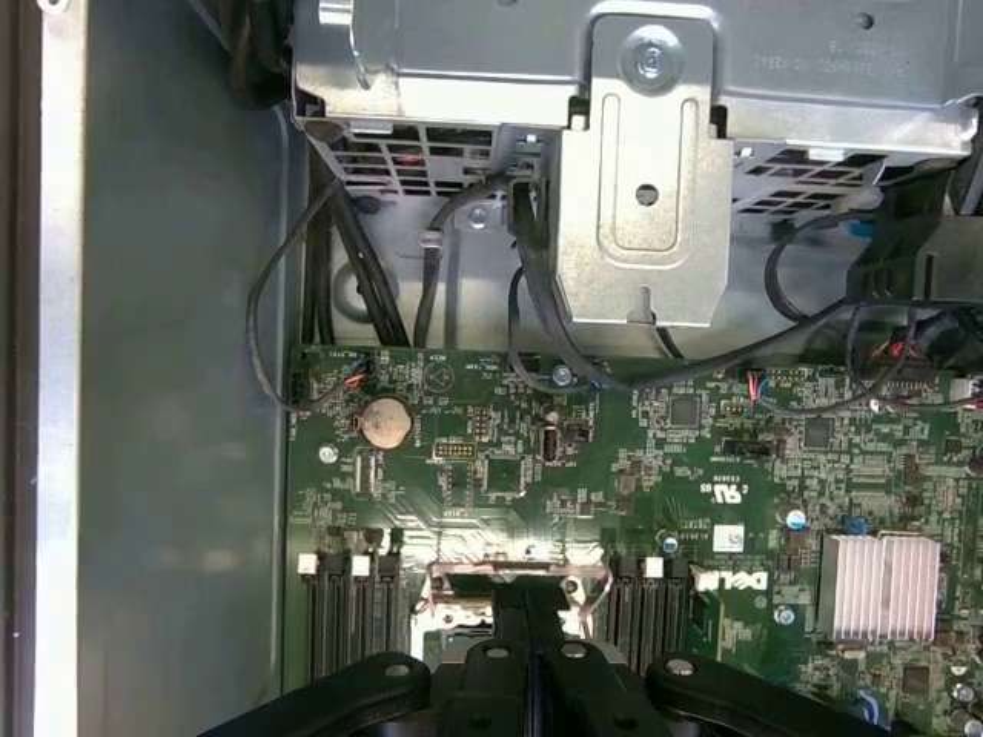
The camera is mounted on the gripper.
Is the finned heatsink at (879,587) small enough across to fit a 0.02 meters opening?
No

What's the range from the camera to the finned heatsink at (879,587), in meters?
About 0.252 meters

